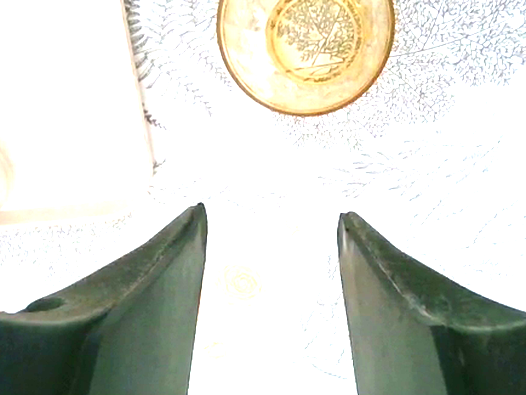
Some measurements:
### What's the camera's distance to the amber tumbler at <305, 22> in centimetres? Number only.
26.1

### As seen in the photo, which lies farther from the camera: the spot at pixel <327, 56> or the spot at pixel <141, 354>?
spot at pixel <327, 56>

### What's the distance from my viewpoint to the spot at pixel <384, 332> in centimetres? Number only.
8.6

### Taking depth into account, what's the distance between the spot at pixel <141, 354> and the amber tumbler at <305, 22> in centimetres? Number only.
22.3

